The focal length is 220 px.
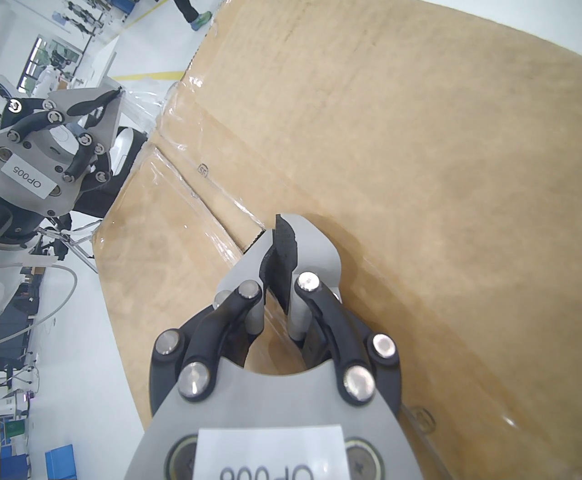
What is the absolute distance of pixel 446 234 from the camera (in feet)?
0.644

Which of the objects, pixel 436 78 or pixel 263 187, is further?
pixel 263 187

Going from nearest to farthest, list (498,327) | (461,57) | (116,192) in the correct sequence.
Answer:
(498,327), (461,57), (116,192)

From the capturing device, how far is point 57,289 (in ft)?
10.129

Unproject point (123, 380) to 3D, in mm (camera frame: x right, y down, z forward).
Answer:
(-1287, 1219, 1623)

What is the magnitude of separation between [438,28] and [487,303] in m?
0.297

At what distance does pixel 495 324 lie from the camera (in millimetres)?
167

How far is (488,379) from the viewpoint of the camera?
162 millimetres

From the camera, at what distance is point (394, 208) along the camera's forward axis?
0.224 metres

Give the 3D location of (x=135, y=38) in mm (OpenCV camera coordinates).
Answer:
(-2497, -3185, 3374)

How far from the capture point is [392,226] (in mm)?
223

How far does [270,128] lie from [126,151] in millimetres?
1962

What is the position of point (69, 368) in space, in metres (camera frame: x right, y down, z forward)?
(-2.564, 1.683, 2.343)

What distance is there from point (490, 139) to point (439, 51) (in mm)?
119

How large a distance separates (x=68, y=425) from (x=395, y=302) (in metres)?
3.867

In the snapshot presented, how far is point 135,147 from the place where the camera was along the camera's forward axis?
5.907ft

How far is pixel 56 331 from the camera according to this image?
283.9cm

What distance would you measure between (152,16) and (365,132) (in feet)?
16.205

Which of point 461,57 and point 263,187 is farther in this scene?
point 263,187

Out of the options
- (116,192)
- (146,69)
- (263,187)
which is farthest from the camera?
(146,69)

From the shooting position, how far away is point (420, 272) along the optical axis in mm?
203

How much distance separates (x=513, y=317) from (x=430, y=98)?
0.222 m
